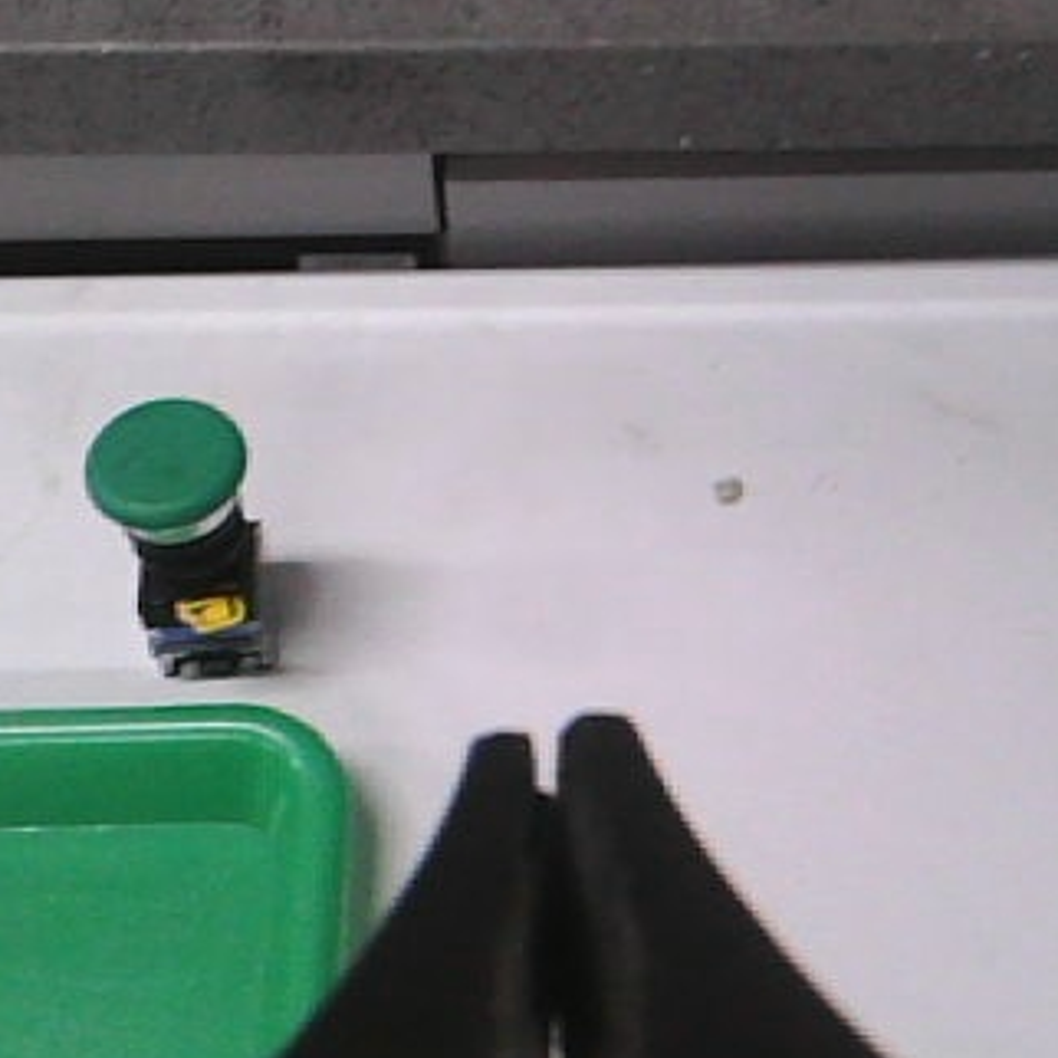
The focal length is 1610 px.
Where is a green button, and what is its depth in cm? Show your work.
Location: (165, 458)
Edges: (87, 466), (244, 466)
Span in pixels = 244 - 87 = 157 px
Physical span ~ 3.7 cm
Distance = focal length * physical span / span in pixels = 1610 * 3.7 / 157 = 37.9 cm
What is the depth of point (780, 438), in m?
0.486
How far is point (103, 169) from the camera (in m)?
0.510
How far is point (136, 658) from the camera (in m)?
0.437
